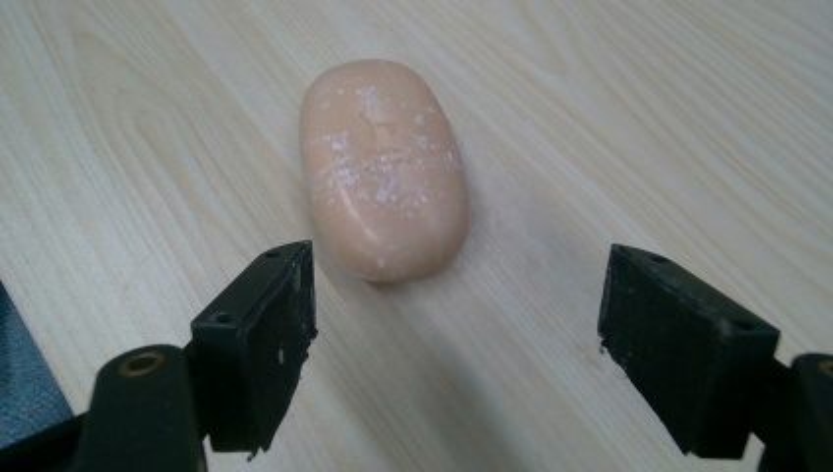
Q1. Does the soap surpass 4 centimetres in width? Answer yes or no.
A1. yes

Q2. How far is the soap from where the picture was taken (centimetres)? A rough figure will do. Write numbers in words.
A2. fifteen centimetres

